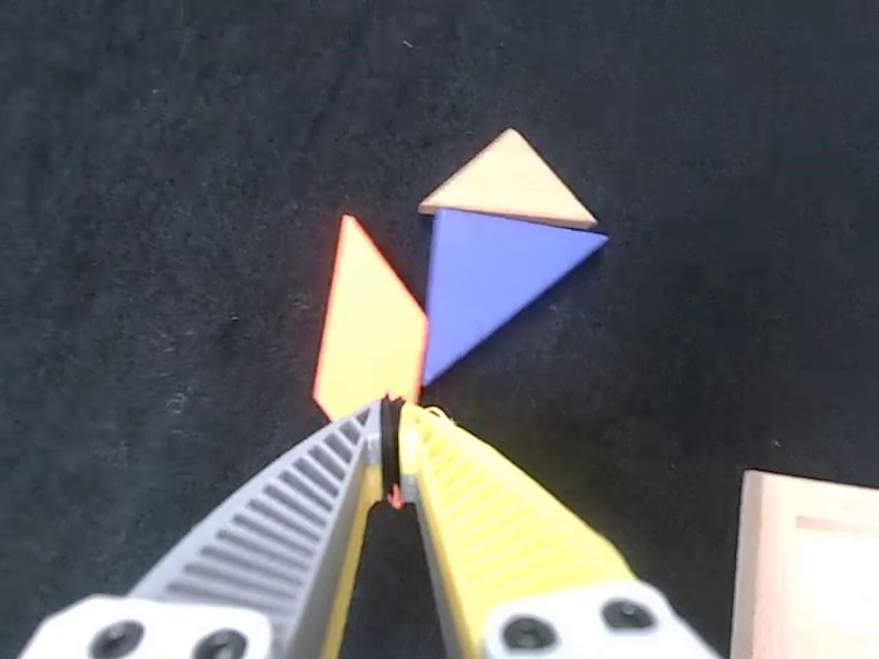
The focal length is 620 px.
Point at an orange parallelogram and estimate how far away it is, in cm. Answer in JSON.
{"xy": [368, 323], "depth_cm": 16.0}
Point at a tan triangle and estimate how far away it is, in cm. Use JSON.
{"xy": [508, 186], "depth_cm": 17.0}
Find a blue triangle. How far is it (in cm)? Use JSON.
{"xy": [488, 282], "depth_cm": 16.6}
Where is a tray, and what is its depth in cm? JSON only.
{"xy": [811, 563], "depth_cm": 17.3}
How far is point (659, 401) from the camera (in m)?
0.17
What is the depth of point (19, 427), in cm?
15.0
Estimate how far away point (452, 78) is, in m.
0.18
